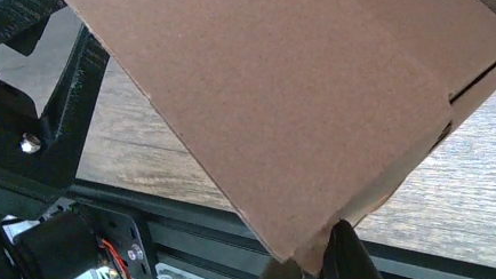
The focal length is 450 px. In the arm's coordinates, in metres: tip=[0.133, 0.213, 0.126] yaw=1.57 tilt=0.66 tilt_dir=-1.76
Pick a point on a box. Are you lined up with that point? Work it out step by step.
Box: pixel (308, 52)
Spot straight below the gripper: (490, 97)
Error right in the image ≈ -0.012 m
Error up in the image ≈ 0.039 m
Image right, in the arm's axes = (cos(yaw), sin(yaw)) = (cos(1.57), sin(1.57)) = (0.001, 1.000)
Image up, in the arm's axes = (-sin(yaw), cos(yaw)) = (-1.000, 0.001)
Move = error right · image right + error up · image up = -0.012 · (0.001, 1.000) + 0.039 · (-1.000, 0.001) = (-0.039, -0.012) m
Target = tip + move = (0.133, 0.213) + (-0.039, -0.012) = (0.094, 0.201) m
Length of the move = √((-0.039)² + (-0.012)²) = 0.041 m
Lined up (within 0.02 m)? 0.041 ≥ 0.02, so no
